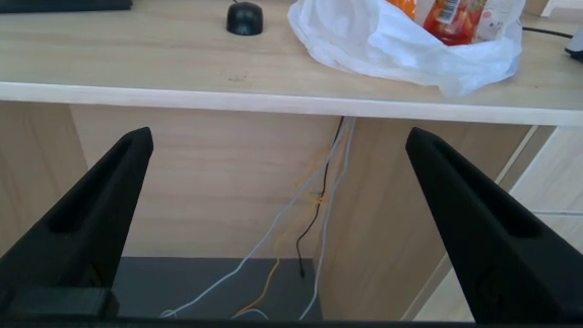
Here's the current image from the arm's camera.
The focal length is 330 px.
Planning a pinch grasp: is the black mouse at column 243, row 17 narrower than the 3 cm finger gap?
No.
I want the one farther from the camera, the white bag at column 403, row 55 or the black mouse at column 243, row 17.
black mouse
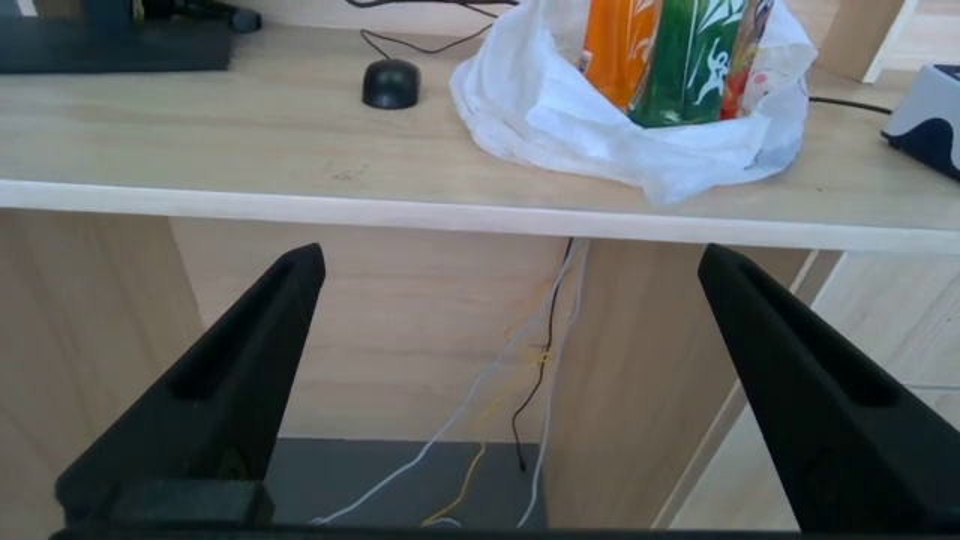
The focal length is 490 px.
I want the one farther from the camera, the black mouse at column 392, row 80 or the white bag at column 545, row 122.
black mouse
